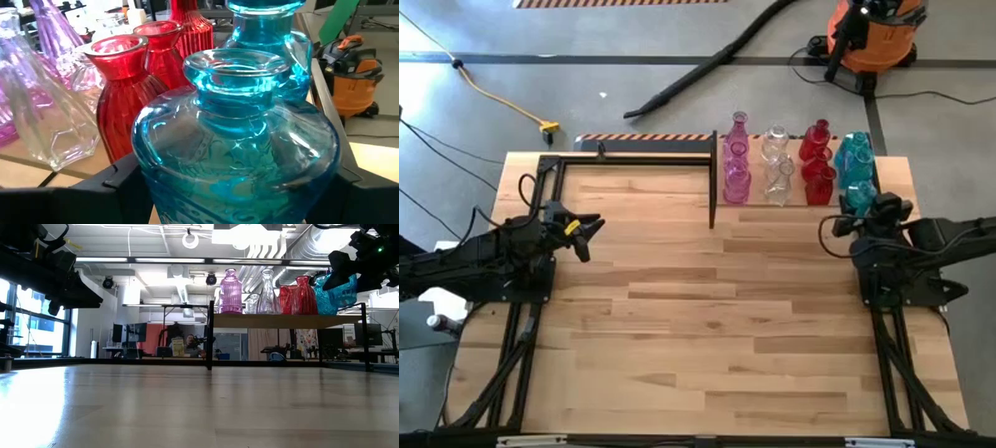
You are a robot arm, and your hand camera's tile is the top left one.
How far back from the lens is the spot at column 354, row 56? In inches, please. Looks like 52.9 in.
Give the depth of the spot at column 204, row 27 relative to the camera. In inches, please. Its depth is about 8.4 in.
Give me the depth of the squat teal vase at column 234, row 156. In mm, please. About 63 mm.
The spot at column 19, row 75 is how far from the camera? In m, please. It's roughly 0.152 m from the lens.
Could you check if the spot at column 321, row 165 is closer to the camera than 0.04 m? no
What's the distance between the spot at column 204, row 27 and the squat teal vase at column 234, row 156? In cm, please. About 18.4 cm, straight-line.
